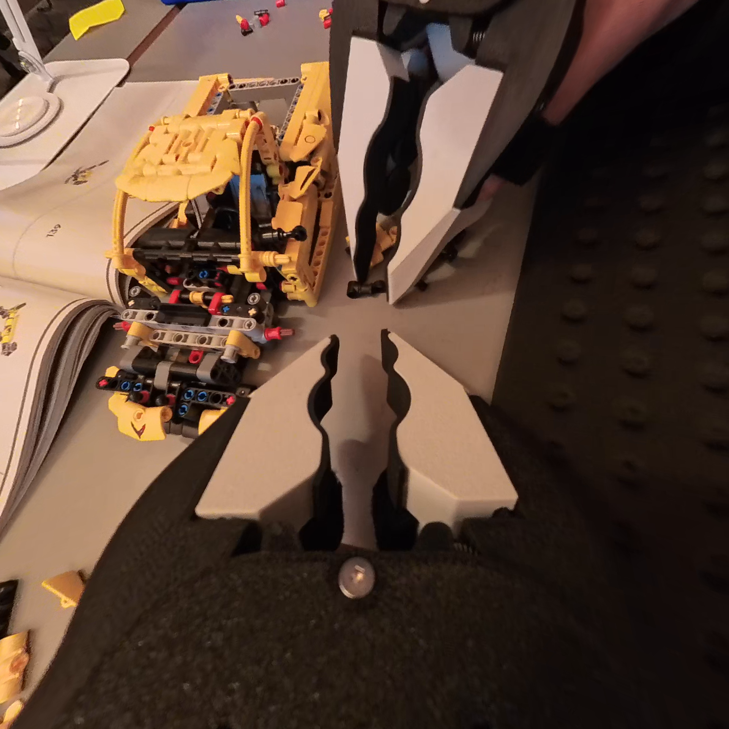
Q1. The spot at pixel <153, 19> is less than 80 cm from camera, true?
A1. Yes.

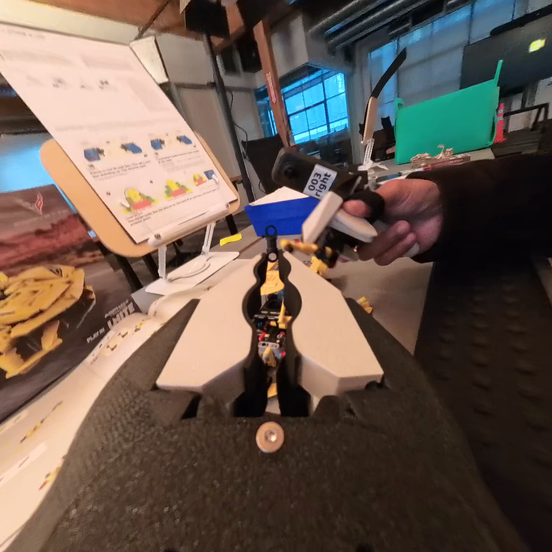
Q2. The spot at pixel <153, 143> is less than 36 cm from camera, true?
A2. No.

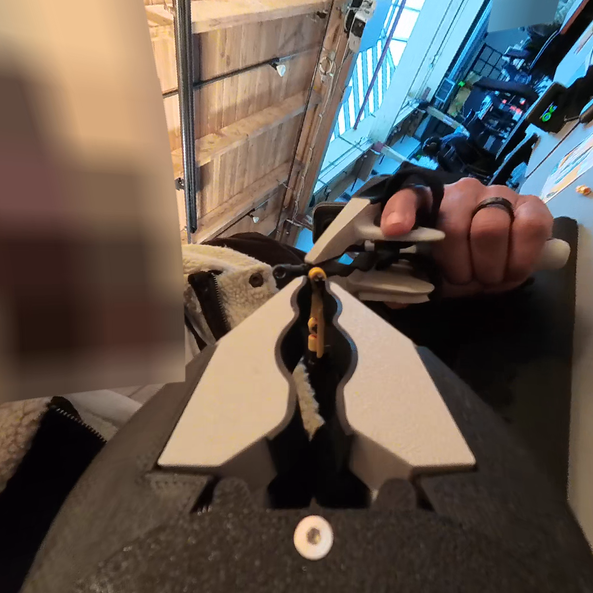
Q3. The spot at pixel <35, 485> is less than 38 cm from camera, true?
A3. Yes.

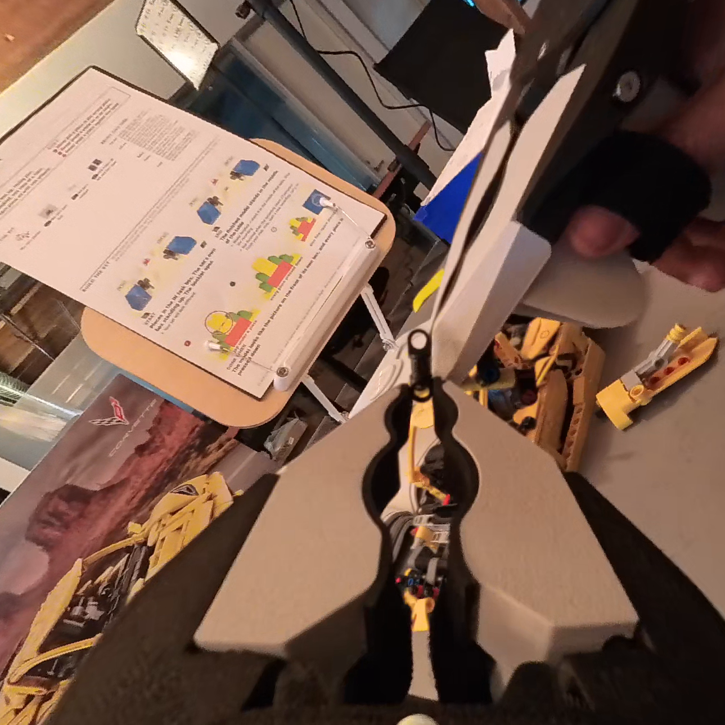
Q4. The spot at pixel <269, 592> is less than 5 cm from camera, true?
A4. No.

